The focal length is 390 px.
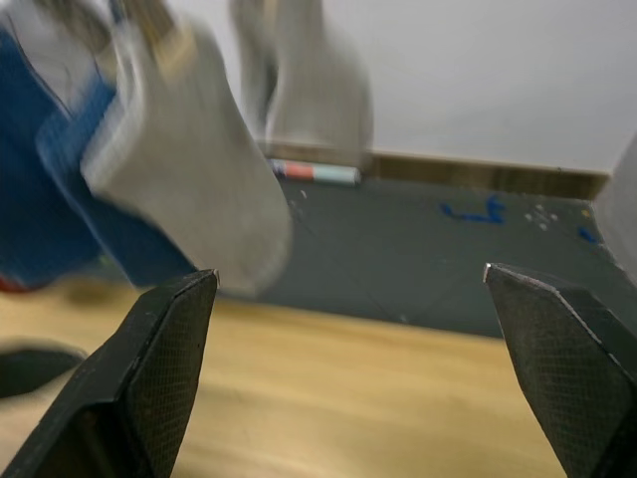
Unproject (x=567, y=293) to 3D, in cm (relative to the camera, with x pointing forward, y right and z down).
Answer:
(7.6, 4.9, 1.1)

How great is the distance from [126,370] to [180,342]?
0.057 ft

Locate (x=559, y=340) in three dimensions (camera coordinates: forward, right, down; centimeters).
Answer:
(7.1, 4.4, 1.9)

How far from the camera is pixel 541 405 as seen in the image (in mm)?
78

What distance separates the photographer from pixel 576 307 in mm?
72

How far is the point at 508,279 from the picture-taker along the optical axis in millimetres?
94

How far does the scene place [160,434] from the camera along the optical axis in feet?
0.220

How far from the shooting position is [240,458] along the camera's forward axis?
0.237m

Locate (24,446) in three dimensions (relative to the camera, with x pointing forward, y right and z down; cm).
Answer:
(5.3, -4.1, 2.9)

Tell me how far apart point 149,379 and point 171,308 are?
1.4 centimetres

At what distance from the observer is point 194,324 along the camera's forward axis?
8.5cm

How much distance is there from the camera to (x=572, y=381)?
0.066 m

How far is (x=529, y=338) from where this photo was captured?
0.082 metres

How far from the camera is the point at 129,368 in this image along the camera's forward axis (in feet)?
0.196
